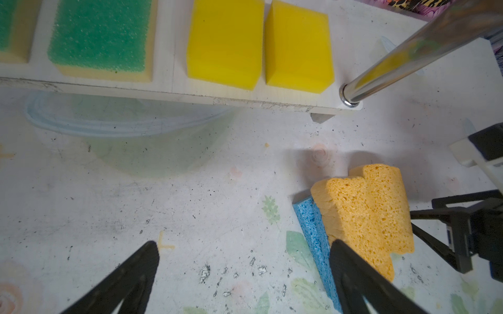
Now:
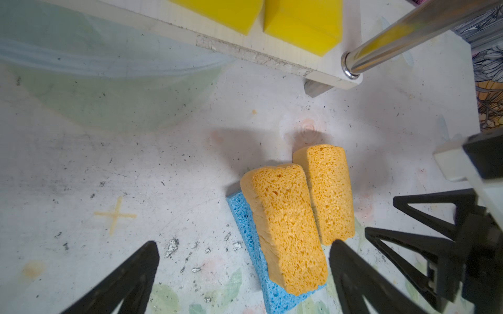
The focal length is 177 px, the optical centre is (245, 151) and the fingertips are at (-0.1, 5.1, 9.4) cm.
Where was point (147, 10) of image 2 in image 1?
[176, 88]
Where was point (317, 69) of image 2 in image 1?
[317, 105]
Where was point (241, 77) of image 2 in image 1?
[252, 117]
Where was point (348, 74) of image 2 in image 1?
[347, 103]
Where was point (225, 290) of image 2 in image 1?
[254, 313]
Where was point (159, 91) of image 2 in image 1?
[186, 140]
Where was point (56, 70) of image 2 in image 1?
[113, 136]
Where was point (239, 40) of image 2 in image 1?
[246, 95]
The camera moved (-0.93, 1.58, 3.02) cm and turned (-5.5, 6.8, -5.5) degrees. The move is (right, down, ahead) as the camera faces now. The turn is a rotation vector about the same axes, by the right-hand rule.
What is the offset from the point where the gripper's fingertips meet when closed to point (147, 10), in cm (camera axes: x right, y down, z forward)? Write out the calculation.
In image 1: (176, 88)
Lens distortion: small
Corrected for the turn = (176, 88) rotated by (5.5, -6.8, 5.5) degrees = (155, 56)
Shift in y = 56 - 10 = 46 px
Pixels from centre = 56 - 151 = -95 px
Depth = (focal length * move down - pixels from centre * move ahead) / shift = (177 * 1.58 - (-95) * 3.02) / 46 = (279.66 - (-286.9)) / 46 = 566.56 / 46 = 12.3 cm
Right of the camera ≈ -6.8 cm
Down from the camera ≈ -9.2 cm
From the fingertips = (right, down, depth) - fingertips = (-6.8, -9.2, 12.3) - (-0.1, 5.1, 9.4) = (-6.7, -14.3, 2.9) cm
Between the fingers? no
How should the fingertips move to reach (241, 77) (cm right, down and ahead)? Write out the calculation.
In image 1: (252, 117)
Lens distortion: small, but non-square pixels can throw off triangulation
Estimated depth ≈ 22.6 cm
Right of the camera ≈ -0.5 cm
Down from the camera ≈ -8.8 cm
From the fingertips = (right, down, depth) - fingertips = (-0.5, -8.8, 22.6) - (-0.1, 5.1, 9.4) = (-0.4, -13.9, 13.2) cm
Between the fingers? no
